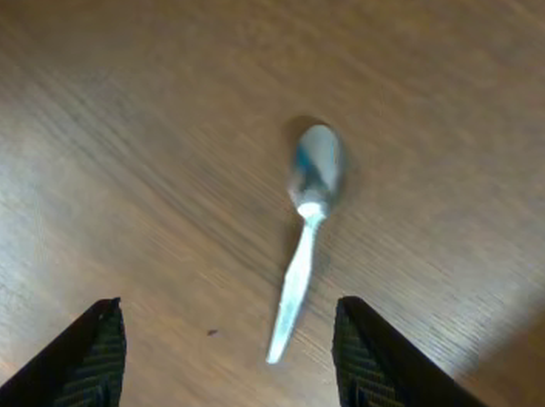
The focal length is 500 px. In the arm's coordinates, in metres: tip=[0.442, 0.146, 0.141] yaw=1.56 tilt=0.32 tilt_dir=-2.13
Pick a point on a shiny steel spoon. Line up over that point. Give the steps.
Shiny steel spoon: pixel (315, 179)
Where the gripper would land: (319, 133)
Gap right in the picture ≈ 0.000 m
Gap up in the picture ≈ -0.023 m
Picture right, in the arm's axes = (cos(yaw), sin(yaw)) = (cos(1.56), sin(1.56)) = (0.011, 1.000)
Picture up, in the arm's axes = (-sin(yaw), cos(yaw)) = (-1.000, 0.011)
Move = gap right × picture right + gap up × picture up = 0.000 × (0.011, 1.000) + (-0.023) × (-1.000, 0.011) = (0.023, 0.000) m
New position = tip + move = (0.442, 0.146) + (0.023, 0.000) = (0.465, 0.146) m
Distance to move = √(0.023² + 0.000²) = 0.023 m
Lined up already (within 0.02 m)? 0.023 ≥ 0.02, so no
